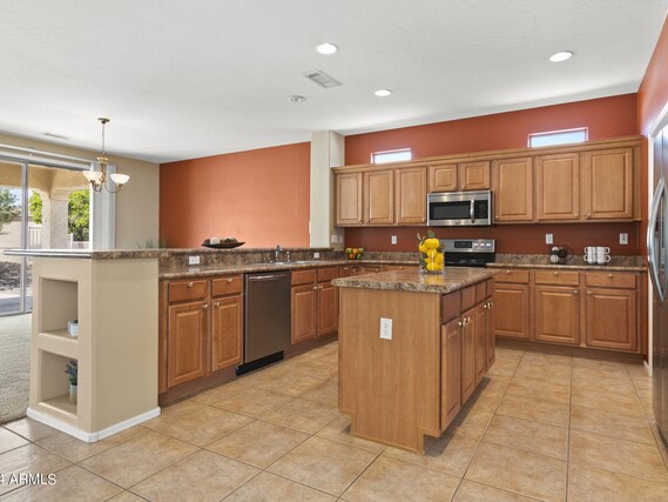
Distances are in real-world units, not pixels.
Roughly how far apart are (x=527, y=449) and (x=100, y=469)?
7.42 feet

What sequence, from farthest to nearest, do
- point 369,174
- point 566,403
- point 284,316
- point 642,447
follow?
point 369,174, point 284,316, point 566,403, point 642,447

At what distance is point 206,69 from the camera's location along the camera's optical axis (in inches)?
153

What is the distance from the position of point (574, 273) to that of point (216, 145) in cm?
564

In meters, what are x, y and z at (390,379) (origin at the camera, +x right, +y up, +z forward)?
(0.32, -0.72, 2.26)

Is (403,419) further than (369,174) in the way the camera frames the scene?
No

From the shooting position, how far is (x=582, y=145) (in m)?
4.13

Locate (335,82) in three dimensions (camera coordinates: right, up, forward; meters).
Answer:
(0.02, 1.74, 4.15)

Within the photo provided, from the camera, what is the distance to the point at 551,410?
2.72 m

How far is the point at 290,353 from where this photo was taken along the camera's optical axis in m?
4.15

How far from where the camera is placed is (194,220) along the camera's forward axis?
785 centimetres

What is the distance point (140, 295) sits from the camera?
2621mm

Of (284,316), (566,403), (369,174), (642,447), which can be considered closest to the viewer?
(642,447)

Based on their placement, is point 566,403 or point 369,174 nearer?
point 566,403

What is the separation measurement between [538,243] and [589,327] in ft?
3.74

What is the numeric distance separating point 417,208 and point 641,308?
2613 mm

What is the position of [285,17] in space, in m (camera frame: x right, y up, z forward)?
(-0.35, 1.71, 2.94)

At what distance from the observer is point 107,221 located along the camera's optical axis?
7320 millimetres

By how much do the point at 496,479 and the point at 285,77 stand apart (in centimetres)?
376

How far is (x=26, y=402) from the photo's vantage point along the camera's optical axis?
2913mm

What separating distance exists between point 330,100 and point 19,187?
522 cm

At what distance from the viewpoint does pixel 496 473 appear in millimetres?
1977

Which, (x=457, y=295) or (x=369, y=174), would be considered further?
(x=369, y=174)
